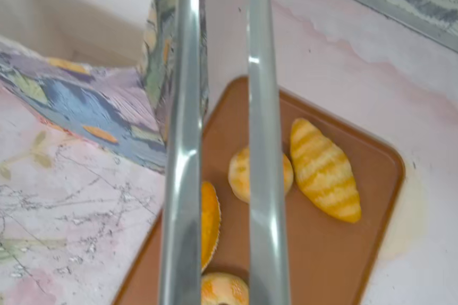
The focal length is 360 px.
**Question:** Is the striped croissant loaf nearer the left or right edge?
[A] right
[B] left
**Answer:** [A]

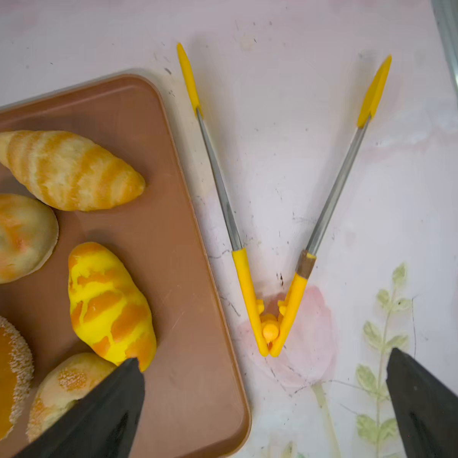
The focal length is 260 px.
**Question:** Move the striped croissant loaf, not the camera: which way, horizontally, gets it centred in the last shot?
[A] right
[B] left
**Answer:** [A]

